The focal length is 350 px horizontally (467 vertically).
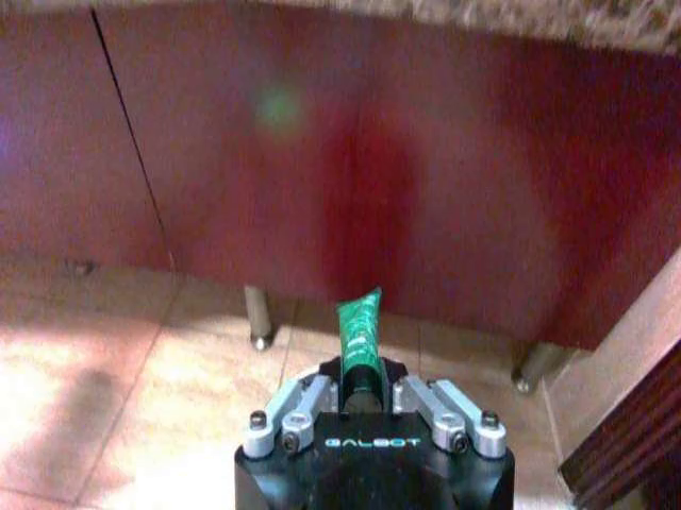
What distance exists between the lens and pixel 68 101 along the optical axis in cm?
47.7

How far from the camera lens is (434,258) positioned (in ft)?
1.79

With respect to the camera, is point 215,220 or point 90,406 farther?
point 90,406

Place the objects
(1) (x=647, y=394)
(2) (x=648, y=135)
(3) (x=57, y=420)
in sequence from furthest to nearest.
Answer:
1. (3) (x=57, y=420)
2. (1) (x=647, y=394)
3. (2) (x=648, y=135)

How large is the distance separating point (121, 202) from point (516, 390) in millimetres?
830

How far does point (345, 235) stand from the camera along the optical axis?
0.55 metres

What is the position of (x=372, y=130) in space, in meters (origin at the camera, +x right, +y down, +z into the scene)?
(0.039, -0.129, 0.448)

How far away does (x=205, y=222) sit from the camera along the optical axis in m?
0.56

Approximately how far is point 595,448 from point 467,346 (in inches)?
11.36

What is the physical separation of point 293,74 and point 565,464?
712 millimetres

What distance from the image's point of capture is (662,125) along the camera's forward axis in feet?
1.31

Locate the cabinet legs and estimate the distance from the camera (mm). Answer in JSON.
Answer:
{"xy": [259, 316], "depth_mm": 750}

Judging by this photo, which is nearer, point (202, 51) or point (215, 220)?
point (202, 51)

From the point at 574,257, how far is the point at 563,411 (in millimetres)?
311

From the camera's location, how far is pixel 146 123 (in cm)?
48.0

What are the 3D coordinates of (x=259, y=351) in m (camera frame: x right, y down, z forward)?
(-0.192, 0.152, 0.795)

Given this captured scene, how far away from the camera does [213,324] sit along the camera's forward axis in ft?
2.71

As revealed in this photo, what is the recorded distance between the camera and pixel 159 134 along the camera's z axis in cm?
48.7

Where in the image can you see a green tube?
(359, 332)
